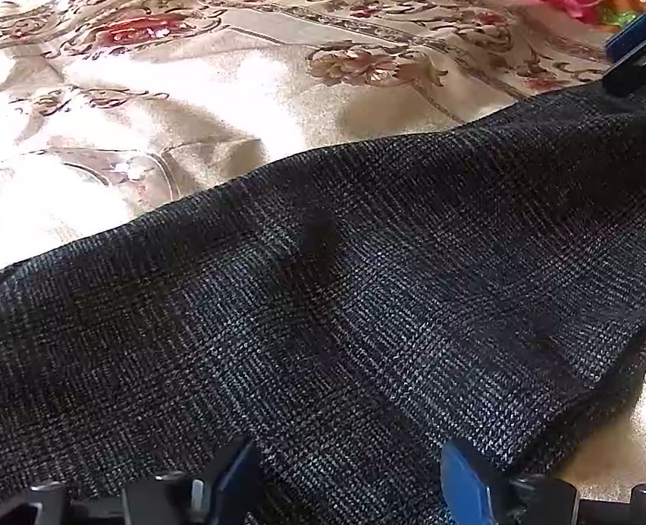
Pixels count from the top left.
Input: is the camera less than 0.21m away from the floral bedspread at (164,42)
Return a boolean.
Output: false
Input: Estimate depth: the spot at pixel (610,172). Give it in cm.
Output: around 23.6cm
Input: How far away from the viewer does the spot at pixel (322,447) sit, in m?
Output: around 0.152m
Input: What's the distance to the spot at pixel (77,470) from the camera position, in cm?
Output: around 15.1cm
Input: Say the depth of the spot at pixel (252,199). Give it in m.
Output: around 0.242m
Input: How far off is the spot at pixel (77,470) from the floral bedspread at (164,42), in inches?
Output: around 16.9in
